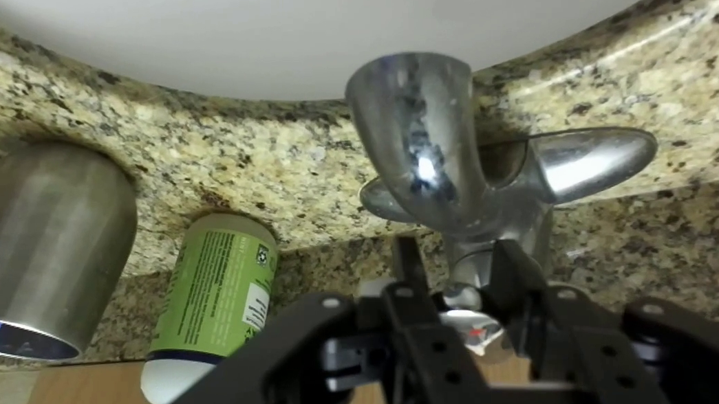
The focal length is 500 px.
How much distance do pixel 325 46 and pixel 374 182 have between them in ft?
0.28

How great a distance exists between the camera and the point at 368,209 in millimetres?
326

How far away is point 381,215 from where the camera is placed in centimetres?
32.5

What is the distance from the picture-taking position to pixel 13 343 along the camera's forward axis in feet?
0.98

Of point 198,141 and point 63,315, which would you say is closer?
point 63,315

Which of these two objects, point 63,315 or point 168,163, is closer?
point 63,315

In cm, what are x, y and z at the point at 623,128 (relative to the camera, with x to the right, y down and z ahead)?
(13.4, -3.7, 25.5)

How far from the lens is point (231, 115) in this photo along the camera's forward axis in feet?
0.92

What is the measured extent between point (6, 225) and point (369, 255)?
0.21 m

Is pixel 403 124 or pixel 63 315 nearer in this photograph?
pixel 403 124

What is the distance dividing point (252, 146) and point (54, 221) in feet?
0.36

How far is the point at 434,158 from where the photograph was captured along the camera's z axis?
17.0 centimetres

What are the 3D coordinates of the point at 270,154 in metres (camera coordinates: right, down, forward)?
(-0.052, -0.028, 0.298)

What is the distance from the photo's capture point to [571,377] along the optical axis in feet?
0.34

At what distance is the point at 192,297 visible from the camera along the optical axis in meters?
0.32

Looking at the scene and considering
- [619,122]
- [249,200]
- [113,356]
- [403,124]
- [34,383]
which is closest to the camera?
[403,124]

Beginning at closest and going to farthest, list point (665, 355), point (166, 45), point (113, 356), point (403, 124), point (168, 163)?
point (665, 355) → point (403, 124) → point (166, 45) → point (168, 163) → point (113, 356)

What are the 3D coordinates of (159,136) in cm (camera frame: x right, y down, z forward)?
(-11.4, -3.8, 29.2)

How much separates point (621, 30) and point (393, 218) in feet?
0.54

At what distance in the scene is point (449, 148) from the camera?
6.71 inches

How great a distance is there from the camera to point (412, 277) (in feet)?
0.45

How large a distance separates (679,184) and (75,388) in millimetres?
474

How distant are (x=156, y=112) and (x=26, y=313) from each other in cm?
11.9
